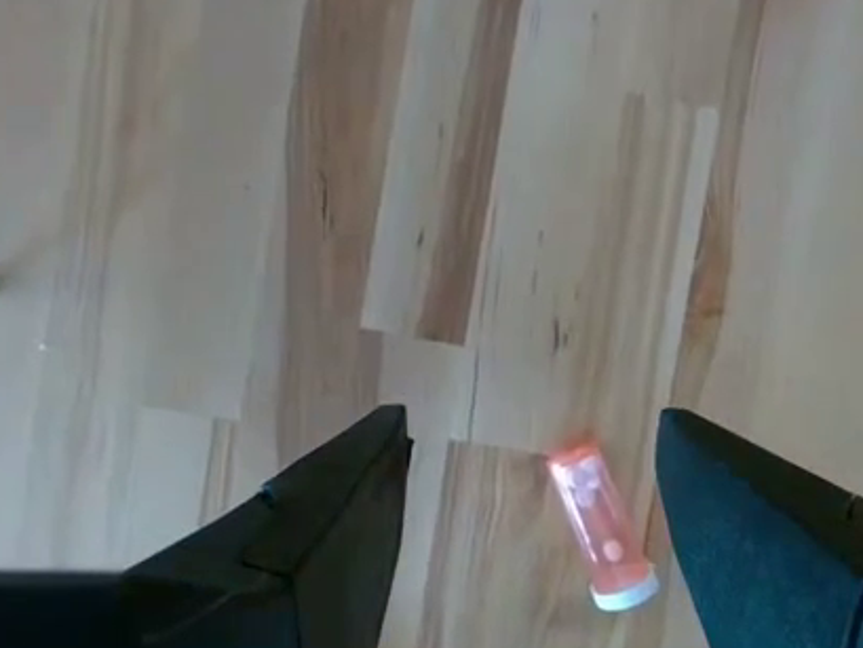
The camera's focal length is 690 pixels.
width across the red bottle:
24 mm
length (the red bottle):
71 mm
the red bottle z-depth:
287 mm
